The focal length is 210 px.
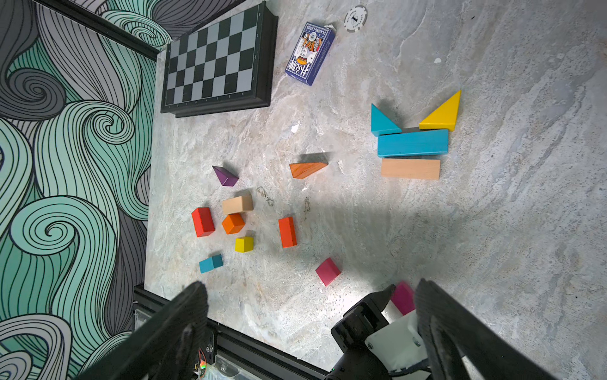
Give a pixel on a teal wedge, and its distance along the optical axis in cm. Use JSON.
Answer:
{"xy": [382, 119], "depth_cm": 30.5}

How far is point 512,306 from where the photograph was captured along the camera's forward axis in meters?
0.245

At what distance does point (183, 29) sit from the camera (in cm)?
61.7

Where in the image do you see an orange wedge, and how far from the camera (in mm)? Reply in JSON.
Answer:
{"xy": [306, 168], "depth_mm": 358}

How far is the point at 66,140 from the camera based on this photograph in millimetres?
582

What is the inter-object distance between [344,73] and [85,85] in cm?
74.3

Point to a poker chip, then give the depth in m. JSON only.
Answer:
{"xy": [355, 19], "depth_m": 0.365}

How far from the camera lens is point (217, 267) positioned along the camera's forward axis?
46.9cm

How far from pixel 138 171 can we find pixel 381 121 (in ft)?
2.583

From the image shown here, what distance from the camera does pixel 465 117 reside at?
0.281m

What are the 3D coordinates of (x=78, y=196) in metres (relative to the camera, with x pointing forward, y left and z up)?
(0.605, 0.653, -0.022)

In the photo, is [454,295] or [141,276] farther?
[141,276]

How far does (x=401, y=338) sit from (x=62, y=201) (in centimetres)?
85.5

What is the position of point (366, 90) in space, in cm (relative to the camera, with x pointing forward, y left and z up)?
(34.7, -9.4, 14.7)

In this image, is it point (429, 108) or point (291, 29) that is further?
point (291, 29)

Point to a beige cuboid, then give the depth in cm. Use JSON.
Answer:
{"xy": [410, 168], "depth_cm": 29.8}

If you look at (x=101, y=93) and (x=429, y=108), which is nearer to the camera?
(x=429, y=108)

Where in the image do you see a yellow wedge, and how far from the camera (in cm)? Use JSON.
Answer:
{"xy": [441, 116], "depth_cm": 28.0}

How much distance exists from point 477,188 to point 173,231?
66.4 cm

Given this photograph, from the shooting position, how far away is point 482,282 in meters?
0.259

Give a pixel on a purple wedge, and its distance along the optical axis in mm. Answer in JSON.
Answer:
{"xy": [225, 176], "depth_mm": 454}

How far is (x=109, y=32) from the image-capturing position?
0.628 metres

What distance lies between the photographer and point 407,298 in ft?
0.966
